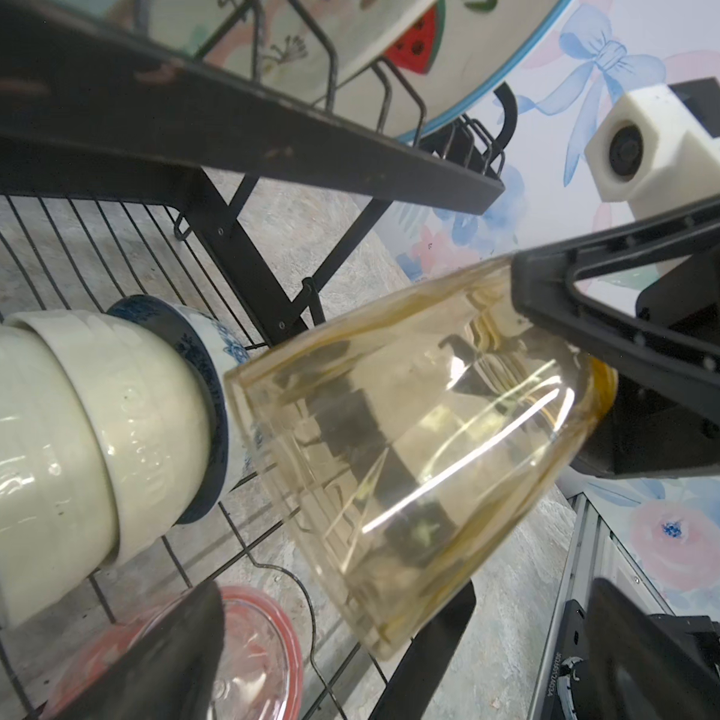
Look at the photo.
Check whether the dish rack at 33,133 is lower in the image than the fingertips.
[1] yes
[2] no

[2]

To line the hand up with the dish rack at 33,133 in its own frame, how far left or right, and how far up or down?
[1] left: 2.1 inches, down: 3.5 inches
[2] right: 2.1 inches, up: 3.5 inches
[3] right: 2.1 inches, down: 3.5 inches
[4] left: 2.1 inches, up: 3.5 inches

[4]

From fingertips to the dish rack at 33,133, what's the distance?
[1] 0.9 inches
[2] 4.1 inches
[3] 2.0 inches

[2]

